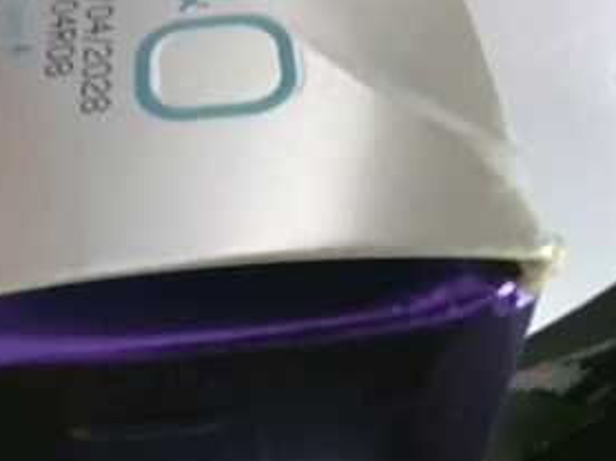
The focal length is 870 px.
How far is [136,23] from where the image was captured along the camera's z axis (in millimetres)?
66

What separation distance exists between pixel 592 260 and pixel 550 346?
0.61m

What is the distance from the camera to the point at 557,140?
29.96 inches

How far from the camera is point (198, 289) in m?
0.05

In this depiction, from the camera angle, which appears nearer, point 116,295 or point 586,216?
point 116,295

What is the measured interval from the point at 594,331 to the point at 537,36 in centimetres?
55.1

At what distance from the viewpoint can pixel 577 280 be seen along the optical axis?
0.81 meters

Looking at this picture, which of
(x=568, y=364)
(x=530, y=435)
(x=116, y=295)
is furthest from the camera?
(x=530, y=435)

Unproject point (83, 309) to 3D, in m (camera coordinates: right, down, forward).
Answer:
(-0.014, 0.005, 0.053)

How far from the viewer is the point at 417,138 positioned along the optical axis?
62 mm

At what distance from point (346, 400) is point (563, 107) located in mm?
731

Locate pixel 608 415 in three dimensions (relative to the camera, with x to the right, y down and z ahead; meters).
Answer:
(0.083, 0.052, 0.240)

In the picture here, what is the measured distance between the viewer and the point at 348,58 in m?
0.07

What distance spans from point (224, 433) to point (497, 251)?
0.02 m

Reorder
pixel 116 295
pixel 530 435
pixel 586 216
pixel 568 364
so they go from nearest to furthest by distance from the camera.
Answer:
1. pixel 116 295
2. pixel 568 364
3. pixel 530 435
4. pixel 586 216

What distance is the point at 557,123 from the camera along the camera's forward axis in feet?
2.48

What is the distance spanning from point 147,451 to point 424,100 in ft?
0.10

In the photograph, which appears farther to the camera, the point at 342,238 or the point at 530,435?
the point at 530,435

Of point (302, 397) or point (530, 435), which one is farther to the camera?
point (530, 435)

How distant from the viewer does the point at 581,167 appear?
767 millimetres

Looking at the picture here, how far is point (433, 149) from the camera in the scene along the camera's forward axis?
0.06 m

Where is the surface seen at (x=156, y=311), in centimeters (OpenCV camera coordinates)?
(-0.9, 0.5, 5.3)
